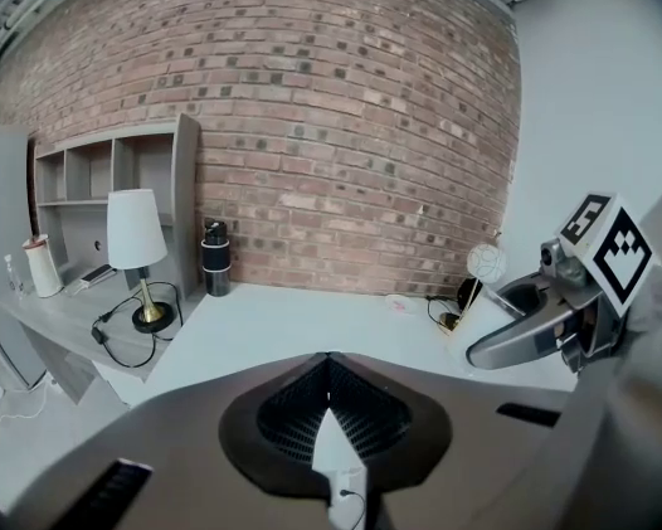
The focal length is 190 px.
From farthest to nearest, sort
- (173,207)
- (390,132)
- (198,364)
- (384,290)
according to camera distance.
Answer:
(384,290) > (390,132) > (173,207) > (198,364)

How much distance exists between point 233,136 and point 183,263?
0.447m

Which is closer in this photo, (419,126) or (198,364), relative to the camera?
(198,364)

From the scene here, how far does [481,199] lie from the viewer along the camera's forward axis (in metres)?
0.726

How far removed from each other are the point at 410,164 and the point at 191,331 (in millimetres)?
890

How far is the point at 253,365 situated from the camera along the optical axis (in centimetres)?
39.0

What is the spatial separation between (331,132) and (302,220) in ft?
1.034

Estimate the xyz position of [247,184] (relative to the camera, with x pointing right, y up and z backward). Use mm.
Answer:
(-278, 269, -574)

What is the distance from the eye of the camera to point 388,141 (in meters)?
0.585

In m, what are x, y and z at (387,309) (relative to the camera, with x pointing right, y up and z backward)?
(0.224, -0.176, -0.734)

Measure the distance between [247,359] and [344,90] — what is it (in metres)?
0.846

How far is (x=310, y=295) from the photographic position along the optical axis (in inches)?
28.75

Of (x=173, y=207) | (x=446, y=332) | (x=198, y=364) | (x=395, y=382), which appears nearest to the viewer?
(x=395, y=382)

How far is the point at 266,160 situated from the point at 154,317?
0.591 meters

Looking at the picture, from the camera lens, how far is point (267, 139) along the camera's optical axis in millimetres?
528

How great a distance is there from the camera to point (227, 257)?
22.43 inches

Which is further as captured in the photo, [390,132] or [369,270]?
[369,270]

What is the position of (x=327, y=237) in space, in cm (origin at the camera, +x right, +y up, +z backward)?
(-1.2, 10.2, -69.0)

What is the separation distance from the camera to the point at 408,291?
2.781 ft

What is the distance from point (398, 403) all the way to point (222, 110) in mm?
782

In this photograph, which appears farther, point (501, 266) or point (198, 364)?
point (501, 266)

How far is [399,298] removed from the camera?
0.802m

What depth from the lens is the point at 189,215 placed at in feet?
1.751
